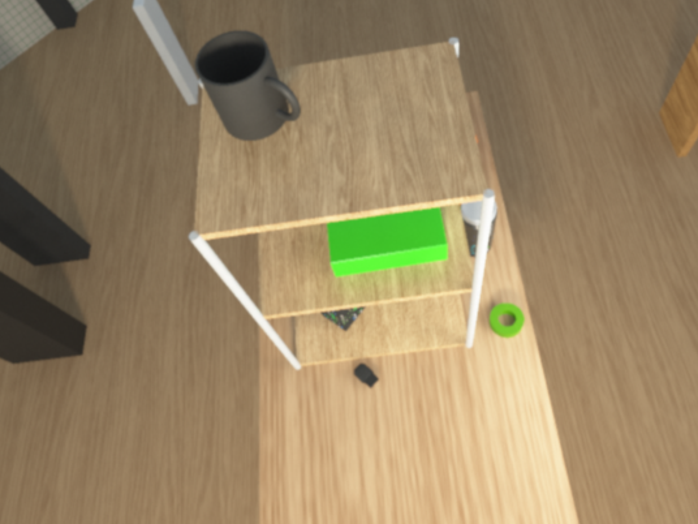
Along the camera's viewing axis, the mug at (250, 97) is 0.607m out.
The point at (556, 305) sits 2.001m from the camera.
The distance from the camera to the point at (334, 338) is 1.049m.
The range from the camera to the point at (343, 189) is 0.614m.
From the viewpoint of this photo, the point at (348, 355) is 1.029m away.
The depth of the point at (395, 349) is 1.020m.
